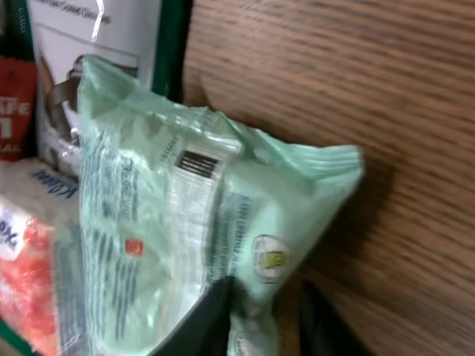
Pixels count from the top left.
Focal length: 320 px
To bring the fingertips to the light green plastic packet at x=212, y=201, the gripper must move 0.6 in left, 1.2 in up and 0.1 in forward.
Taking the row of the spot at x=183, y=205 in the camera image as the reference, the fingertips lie below it.
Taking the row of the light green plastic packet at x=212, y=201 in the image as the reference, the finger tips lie below it.
